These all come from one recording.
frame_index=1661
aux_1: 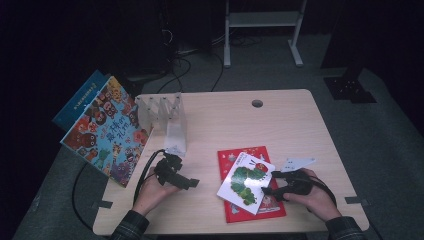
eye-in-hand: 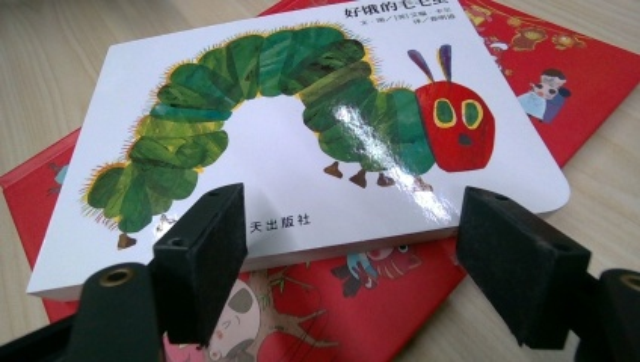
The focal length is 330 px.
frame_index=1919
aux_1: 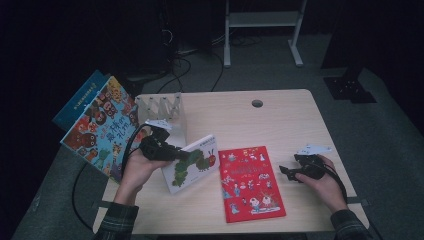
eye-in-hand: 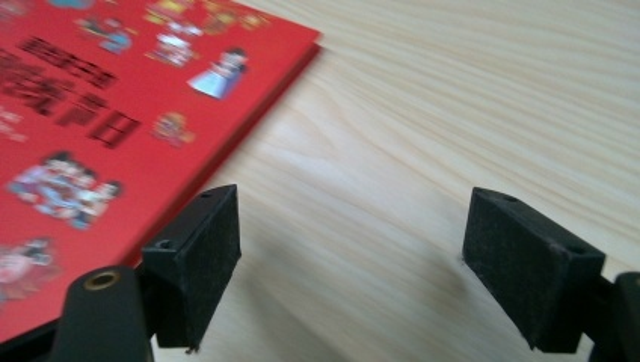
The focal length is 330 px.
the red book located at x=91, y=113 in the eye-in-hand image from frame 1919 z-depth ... 12.6 cm
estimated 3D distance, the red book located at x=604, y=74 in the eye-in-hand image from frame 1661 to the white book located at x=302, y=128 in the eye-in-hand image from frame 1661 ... 12.9 cm
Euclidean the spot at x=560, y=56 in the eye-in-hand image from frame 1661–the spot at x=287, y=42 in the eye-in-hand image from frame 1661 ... 12.2 cm
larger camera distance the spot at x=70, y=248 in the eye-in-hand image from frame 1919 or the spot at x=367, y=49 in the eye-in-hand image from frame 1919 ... The spot at x=367, y=49 in the eye-in-hand image from frame 1919
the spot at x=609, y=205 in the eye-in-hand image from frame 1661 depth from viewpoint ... 12.0 cm
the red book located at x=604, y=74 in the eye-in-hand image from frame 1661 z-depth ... 13.7 cm
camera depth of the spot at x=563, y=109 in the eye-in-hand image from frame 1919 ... 14.3 cm
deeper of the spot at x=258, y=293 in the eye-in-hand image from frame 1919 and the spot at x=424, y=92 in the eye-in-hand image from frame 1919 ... The spot at x=424, y=92 in the eye-in-hand image from frame 1919
